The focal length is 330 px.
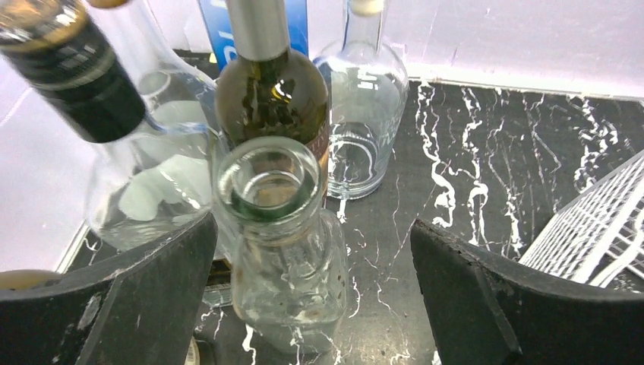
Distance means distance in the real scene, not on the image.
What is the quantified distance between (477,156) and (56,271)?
496 mm

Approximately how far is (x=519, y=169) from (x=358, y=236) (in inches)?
8.65

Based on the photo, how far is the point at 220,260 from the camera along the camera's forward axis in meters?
0.220

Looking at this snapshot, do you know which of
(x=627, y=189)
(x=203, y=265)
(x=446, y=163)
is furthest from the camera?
(x=446, y=163)

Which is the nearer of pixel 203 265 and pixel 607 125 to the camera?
pixel 203 265

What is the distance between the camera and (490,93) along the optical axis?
465mm

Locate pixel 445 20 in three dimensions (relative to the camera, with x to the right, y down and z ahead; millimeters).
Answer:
(172, -219, 432)

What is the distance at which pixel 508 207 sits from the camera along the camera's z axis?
369 millimetres

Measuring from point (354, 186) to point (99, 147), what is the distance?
26.4 centimetres

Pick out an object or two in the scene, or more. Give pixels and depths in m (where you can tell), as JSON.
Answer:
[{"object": "small clear glass bottle", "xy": [288, 258]}, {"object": "dark green bottle", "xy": [273, 99], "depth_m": 0.187}]

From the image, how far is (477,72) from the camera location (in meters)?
0.478

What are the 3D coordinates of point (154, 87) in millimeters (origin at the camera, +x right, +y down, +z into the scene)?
(-134, -82, 271)

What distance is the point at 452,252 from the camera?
0.340 ft

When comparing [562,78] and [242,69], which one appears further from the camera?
[562,78]

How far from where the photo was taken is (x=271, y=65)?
0.175 m

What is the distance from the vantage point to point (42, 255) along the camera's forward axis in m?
0.353

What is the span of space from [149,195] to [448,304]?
14.1cm

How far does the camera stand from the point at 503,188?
0.382 metres
